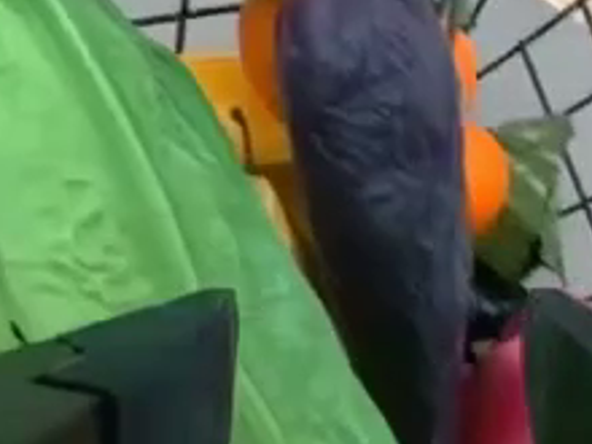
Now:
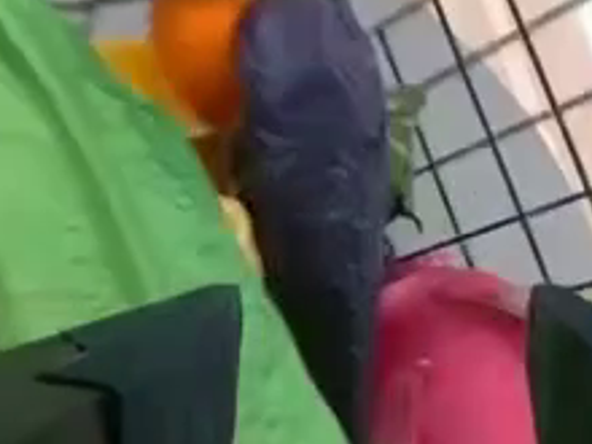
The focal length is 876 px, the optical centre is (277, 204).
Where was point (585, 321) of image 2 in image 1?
on the gripper
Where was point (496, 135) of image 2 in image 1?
out of view
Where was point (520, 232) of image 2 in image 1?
out of view
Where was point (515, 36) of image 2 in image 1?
out of view
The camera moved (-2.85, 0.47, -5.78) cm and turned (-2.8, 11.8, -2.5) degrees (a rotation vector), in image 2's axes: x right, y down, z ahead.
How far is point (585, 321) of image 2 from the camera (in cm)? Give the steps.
In image 1: it moves with the camera, so can't triangulate
Depth by eye ≈ 9.4 cm
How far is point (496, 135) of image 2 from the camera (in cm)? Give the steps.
In image 1: out of view, so can't triangulate
Depth by eye ≈ 41.4 cm
